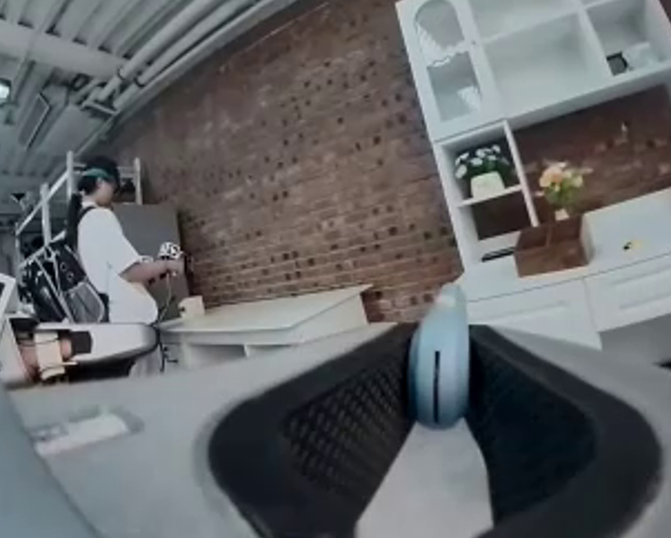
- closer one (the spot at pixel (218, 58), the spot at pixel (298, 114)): spot at pixel (298, 114)
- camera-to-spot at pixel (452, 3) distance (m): 0.97
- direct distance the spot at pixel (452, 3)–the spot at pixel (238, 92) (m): 1.61
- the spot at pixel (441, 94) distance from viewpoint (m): 1.09
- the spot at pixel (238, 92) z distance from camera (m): 2.12
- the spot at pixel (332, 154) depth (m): 1.78
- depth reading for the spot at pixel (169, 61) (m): 2.17
